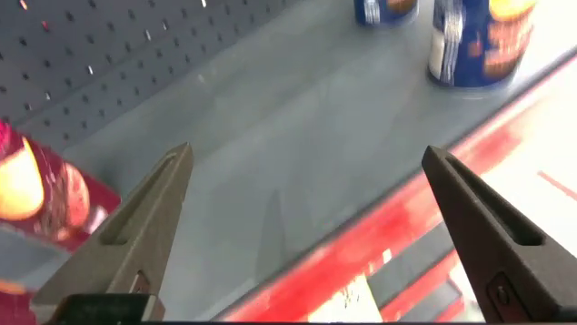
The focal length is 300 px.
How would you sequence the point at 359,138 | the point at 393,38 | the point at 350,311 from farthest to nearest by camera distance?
the point at 350,311 > the point at 393,38 > the point at 359,138

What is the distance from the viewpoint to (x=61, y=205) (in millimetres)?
234

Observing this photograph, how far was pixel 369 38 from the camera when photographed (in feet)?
1.09

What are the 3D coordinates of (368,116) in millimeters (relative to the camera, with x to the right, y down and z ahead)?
(69, -39, 263)

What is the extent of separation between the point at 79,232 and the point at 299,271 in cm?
18.8

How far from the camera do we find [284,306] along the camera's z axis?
0.669 feet

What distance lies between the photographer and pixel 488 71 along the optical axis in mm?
228

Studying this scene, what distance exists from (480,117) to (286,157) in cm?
15.3

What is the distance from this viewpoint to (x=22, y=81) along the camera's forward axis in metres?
0.32

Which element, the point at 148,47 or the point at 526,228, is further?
the point at 148,47

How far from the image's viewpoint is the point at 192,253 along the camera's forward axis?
9.17 inches

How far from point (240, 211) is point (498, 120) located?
0.21 meters

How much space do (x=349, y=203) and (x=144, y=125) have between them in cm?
27.2

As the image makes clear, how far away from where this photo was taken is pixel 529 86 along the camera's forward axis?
0.764 feet

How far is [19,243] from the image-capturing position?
1.012ft

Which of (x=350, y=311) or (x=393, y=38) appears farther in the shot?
(x=350, y=311)

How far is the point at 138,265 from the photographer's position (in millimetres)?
79

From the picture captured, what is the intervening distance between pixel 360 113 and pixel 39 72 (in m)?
0.33

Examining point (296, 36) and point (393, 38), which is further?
point (296, 36)

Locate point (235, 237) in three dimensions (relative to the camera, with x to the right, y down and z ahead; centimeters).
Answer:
(-4.1, 5.7, 23.0)

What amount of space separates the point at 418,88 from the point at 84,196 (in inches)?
11.78

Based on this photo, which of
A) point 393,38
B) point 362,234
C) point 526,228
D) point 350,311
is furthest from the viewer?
point 350,311

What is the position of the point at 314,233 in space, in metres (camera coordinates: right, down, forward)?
(0.018, 0.050, 0.211)
